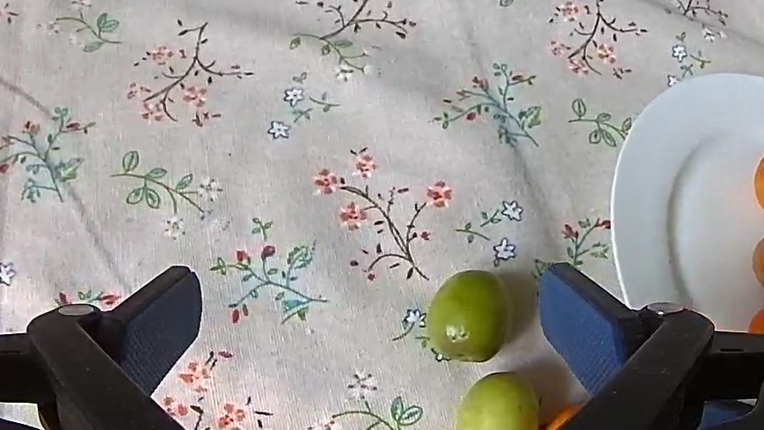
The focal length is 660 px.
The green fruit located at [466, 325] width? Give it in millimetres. 28 millimetres
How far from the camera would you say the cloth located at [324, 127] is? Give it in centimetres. 27.8 centimetres
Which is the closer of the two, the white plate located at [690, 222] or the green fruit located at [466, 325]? The green fruit
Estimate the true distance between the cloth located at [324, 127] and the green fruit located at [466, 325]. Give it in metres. 0.107 metres
